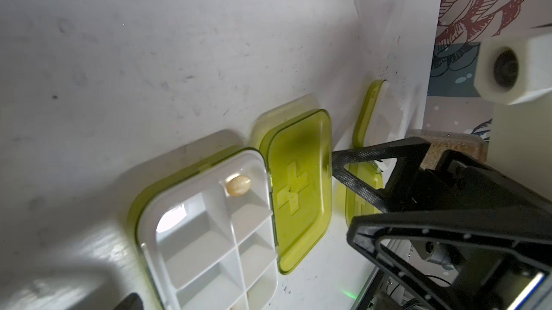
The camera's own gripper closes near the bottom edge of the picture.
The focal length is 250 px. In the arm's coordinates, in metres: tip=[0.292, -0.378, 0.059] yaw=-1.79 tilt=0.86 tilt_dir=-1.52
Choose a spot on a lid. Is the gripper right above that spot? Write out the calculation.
Lid: pixel (297, 144)
Where the gripper would land: (194, 258)
Error right in the picture ≈ 0.080 m
Error up in the picture ≈ 0.044 m
Picture right, in the arm's axes = (cos(yaw), sin(yaw)) = (cos(-1.79), sin(-1.79)) = (-0.217, -0.976)
Picture up, in the arm's axes = (-sin(yaw), cos(yaw)) = (0.976, -0.217)
Move = error right × picture right + error up × picture up = 0.080 × (-0.217, -0.976) + 0.044 × (0.976, -0.217) = (0.026, -0.088) m
Target = tip + move = (0.292, -0.378) + (0.026, -0.088) = (0.318, -0.466) m
Distance to move = √(0.026² + (-0.088)²) = 0.092 m
Lined up (within 0.02 m)? 0.092 ≥ 0.02, so no
